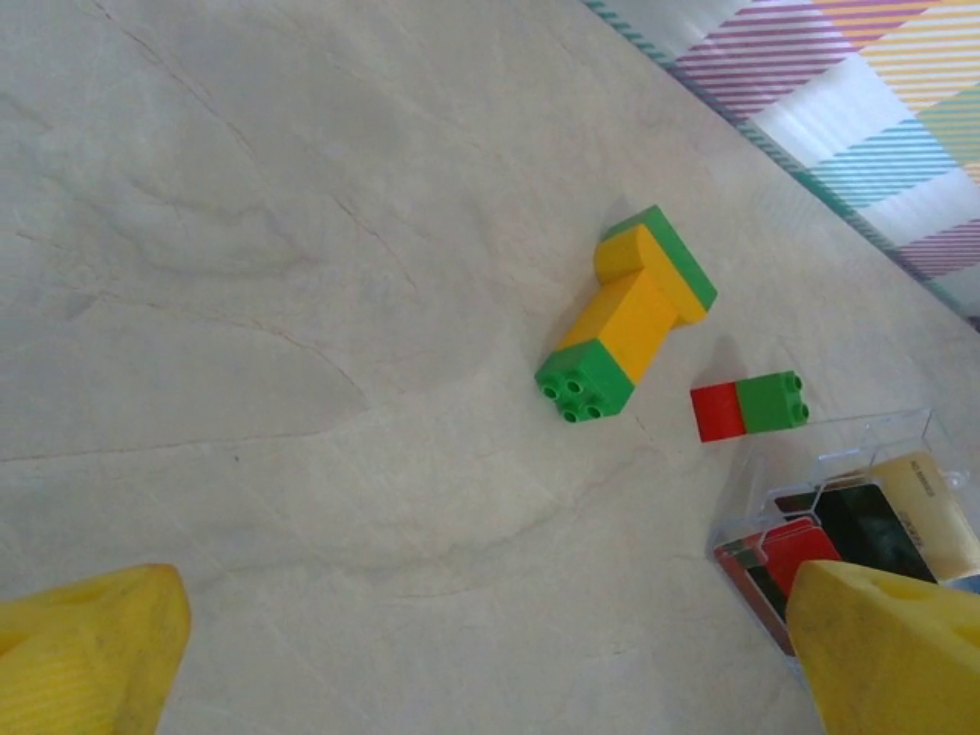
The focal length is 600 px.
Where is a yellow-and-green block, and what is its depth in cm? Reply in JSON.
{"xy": [628, 314], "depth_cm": 29.3}
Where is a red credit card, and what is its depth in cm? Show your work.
Position in the image: (774, 559)
Edges: (768, 574), (821, 530)
Apparent size = sqrt((821 - 768)**2 + (574 - 530)**2) = 69 px
Real size ~ 3.8 cm
Depth = focal length * real size / apparent size = 600 * 3.8 / 69 = 33.0 cm
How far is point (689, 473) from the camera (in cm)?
34.3
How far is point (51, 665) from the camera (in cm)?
6.6
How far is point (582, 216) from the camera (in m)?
0.336
